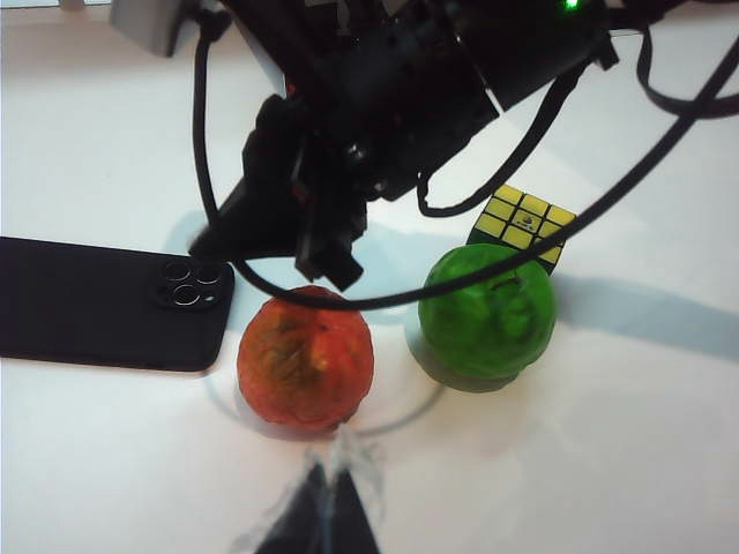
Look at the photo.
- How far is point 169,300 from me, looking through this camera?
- 32.0 centimeters
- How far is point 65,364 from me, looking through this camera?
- 29.6 centimeters
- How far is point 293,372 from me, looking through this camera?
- 25.0 centimeters
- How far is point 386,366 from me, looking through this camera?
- 32.7 centimeters
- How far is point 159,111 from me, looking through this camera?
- 44.6 centimeters
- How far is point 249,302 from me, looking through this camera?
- 34.1 centimeters
